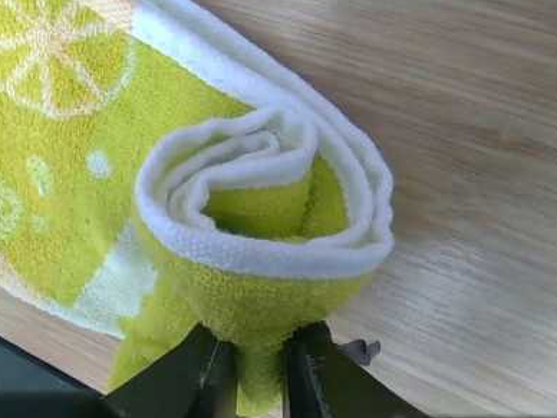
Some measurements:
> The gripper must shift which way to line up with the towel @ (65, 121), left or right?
Left
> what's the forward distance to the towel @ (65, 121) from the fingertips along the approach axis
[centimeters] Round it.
4 cm
